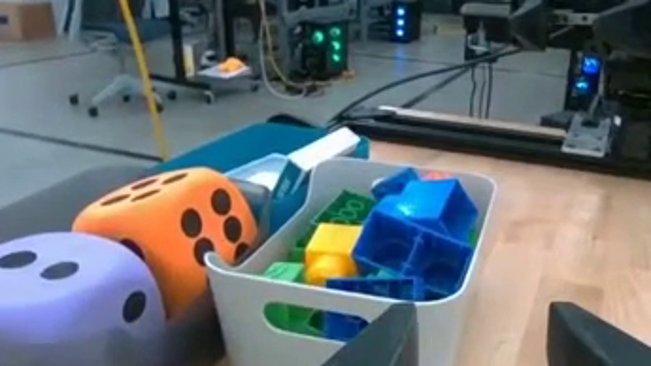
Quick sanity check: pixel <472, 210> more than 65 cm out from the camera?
nope

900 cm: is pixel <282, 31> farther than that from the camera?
nope

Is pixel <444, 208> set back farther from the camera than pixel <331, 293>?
yep

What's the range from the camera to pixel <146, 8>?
463.7 cm

